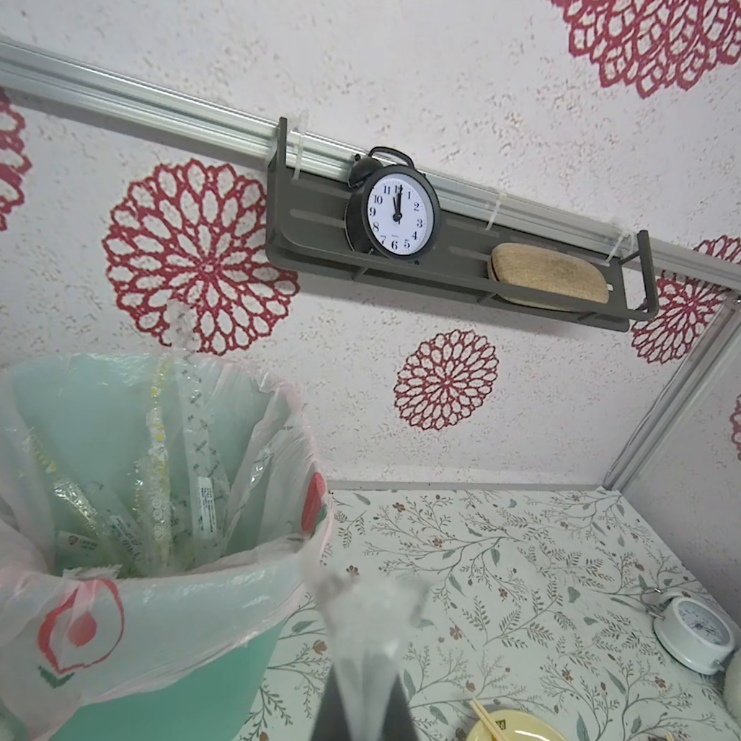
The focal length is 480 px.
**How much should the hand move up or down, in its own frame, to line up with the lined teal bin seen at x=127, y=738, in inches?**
down: 10.3in

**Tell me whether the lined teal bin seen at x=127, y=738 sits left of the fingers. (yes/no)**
yes

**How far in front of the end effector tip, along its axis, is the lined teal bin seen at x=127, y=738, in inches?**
5.7in

